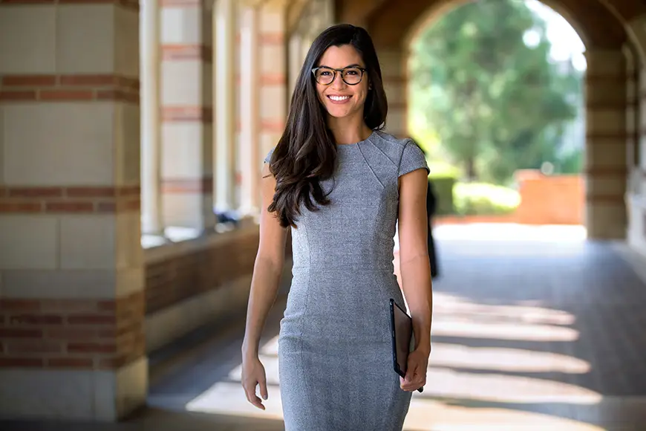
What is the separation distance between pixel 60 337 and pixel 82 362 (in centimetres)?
17

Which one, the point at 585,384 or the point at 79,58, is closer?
the point at 79,58

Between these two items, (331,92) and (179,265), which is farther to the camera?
(179,265)

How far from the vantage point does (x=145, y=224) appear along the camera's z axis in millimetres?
8766

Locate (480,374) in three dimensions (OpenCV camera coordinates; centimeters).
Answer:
(99, 100, 717)

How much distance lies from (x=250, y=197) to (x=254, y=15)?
6.31 ft

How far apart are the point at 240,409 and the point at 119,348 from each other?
0.76 meters

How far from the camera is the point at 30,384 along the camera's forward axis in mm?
5742

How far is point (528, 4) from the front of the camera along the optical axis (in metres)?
37.4

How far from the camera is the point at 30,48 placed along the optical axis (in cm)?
576

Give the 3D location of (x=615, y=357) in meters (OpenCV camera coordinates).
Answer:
(2.00, 0.97, 7.76)

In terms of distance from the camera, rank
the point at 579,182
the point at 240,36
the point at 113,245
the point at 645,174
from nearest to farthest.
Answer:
the point at 113,245 < the point at 240,36 < the point at 645,174 < the point at 579,182

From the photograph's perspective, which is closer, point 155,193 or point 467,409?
point 467,409

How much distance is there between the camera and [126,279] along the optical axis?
5844mm

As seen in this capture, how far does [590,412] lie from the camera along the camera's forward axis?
6.00 metres

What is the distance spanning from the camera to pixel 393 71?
20.3 m

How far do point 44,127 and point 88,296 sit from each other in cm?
88

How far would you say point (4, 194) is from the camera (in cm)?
578

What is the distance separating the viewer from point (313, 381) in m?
2.53

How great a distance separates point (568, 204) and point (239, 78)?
14277mm

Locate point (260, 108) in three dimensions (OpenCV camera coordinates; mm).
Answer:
(-687, -1175, 12469)

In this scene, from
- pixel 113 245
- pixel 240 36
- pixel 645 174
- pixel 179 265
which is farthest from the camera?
pixel 645 174

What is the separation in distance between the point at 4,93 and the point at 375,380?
3800 mm
